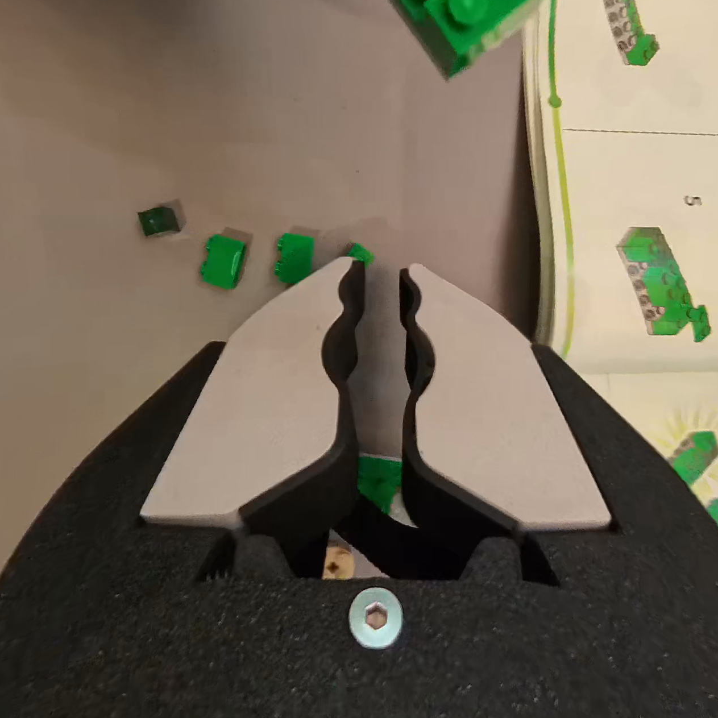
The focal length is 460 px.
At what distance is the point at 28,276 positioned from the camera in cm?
15.4

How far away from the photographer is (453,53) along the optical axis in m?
0.055

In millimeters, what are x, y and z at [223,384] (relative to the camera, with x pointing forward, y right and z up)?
(87, -24, -4)

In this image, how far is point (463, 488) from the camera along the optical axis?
0.069m

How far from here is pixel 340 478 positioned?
0.074 metres

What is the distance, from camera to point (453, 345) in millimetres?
93

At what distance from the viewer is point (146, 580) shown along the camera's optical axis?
61 mm

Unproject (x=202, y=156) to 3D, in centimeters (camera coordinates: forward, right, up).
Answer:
(14.7, -5.1, 6.8)

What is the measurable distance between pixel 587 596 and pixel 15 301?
0.583 feet

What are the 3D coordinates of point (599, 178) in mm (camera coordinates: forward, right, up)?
(139, 79, 60)

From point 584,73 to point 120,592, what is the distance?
0.601 ft

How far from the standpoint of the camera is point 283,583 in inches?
2.22

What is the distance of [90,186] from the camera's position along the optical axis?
14.8 centimetres

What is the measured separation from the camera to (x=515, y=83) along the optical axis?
0.145 meters
